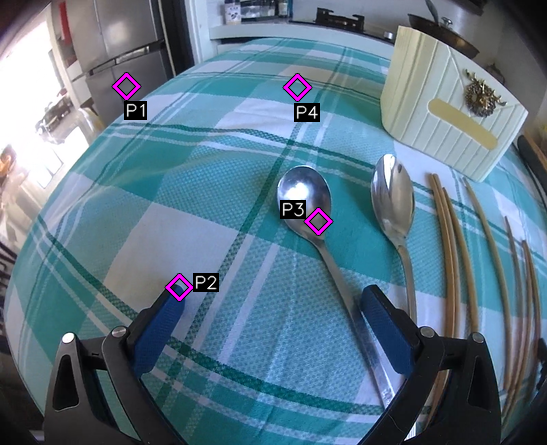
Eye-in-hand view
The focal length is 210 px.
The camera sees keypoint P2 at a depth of 10.3cm.
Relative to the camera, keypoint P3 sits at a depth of 12.5cm.
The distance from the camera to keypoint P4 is 23.7cm.
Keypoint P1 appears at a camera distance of 68.0cm.
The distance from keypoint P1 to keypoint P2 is 114.5cm.
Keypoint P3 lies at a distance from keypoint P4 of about 21.4cm.
